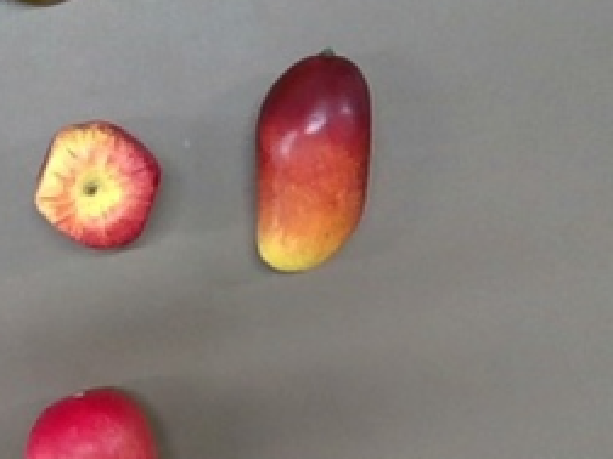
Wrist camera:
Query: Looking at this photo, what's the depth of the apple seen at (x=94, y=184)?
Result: ~506 mm
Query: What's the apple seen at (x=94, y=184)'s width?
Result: ~63 mm
